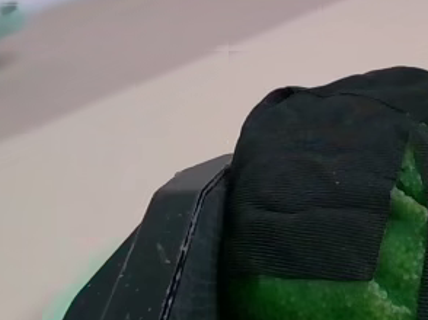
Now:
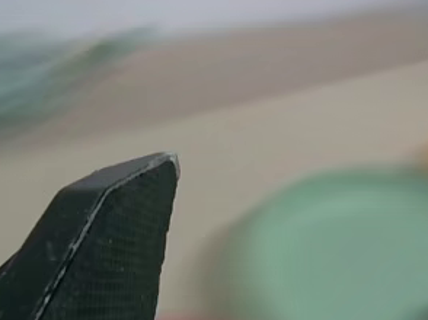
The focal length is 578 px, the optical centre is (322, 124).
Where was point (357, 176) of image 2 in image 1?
hidden
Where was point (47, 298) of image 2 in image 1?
on the gripper
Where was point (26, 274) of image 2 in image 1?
on the gripper
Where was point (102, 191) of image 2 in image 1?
on the gripper
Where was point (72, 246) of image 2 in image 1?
on the gripper
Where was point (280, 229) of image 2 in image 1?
out of view
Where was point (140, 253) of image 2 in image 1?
on the gripper
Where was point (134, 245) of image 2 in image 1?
on the gripper
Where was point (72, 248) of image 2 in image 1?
on the gripper
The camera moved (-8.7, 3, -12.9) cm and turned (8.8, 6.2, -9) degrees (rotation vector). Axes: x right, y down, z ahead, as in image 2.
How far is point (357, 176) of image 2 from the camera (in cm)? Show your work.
Same point in image 1: hidden, so can't triangulate
Depth ≈ 36.1 cm
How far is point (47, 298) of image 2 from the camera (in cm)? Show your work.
Same point in image 1: it moves with the camera, so can't triangulate
Depth ≈ 6.0 cm
